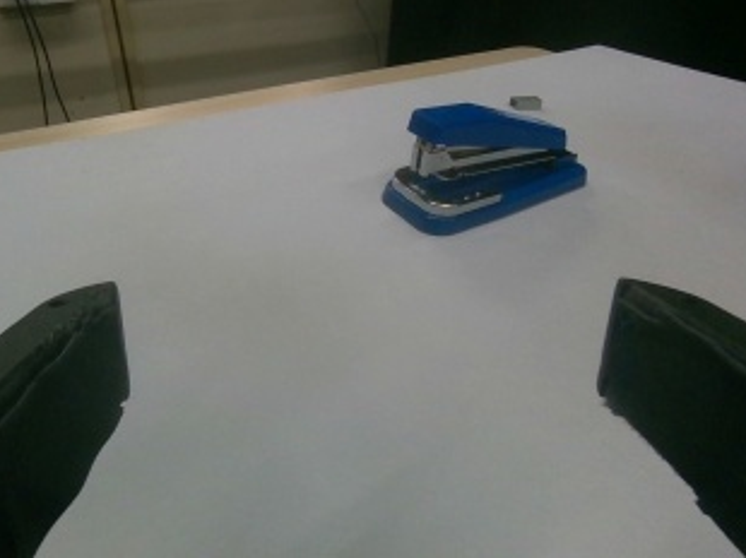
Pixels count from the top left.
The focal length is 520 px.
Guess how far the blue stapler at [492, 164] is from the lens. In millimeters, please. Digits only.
305

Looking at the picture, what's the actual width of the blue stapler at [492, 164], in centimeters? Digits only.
6.8

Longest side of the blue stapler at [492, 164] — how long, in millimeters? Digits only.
114

